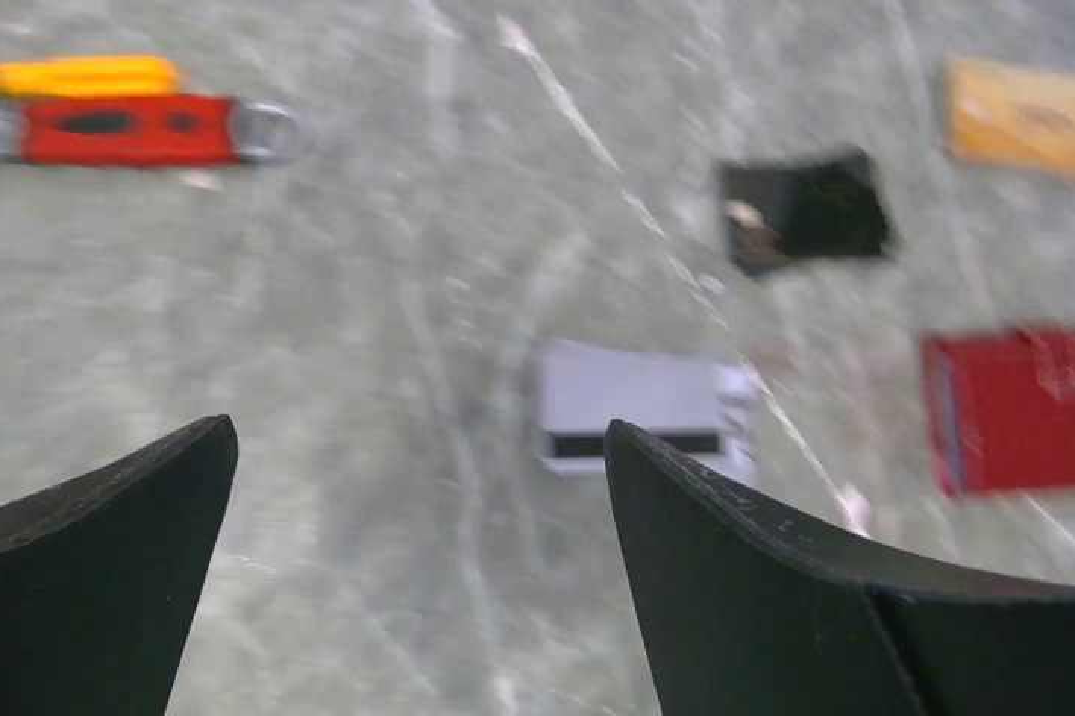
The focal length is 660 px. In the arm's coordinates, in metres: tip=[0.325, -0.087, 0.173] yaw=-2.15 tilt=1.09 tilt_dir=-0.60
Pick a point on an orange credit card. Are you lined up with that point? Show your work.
Orange credit card: pixel (1015, 105)
Where the gripper would land if lowered vertically: (415, 461)
Gap right in the image ≈ 0.314 m
Gap up in the image ≈ 0.191 m
Image right, in the arm's axes = (cos(yaw), sin(yaw)) = (cos(-2.15), sin(-2.15)) = (-0.547, -0.837)
Image up, in the arm's axes = (-sin(yaw), cos(yaw)) = (0.837, -0.547)
Move = gap right · image right + gap up · image up = 0.314 · (-0.547, -0.837) + 0.191 · (0.837, -0.547) = (-0.012, -0.367) m
New position = tip + move = (0.325, -0.087) + (-0.012, -0.367) = (0.313, -0.454) m
Length of the move = √((-0.012)² + (-0.367)²) = 0.367 m
Lined up (within 0.02 m)? 0.367 ≥ 0.02, so no
